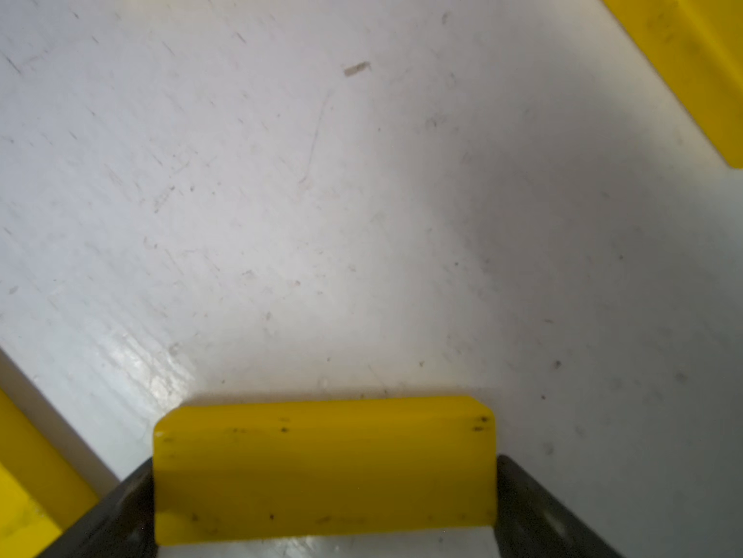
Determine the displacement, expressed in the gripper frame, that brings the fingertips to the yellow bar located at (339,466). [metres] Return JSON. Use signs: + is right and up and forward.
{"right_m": 0.002, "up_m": 0.011, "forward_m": -0.005}
